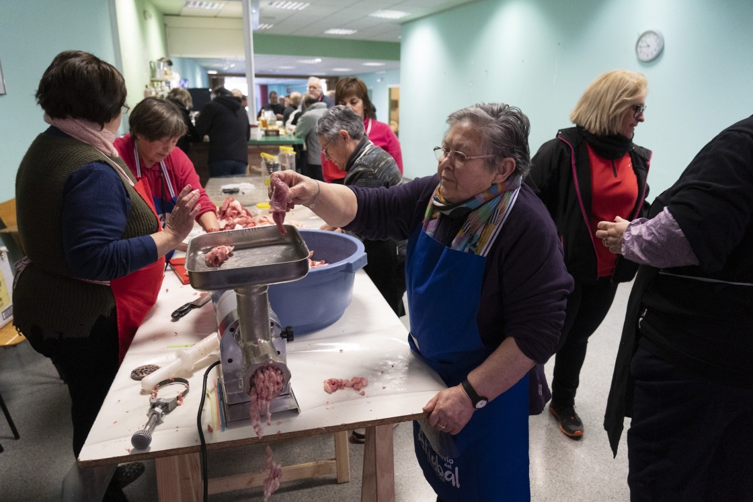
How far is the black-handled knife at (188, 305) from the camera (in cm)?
156.5
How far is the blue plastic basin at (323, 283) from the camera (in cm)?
139.5
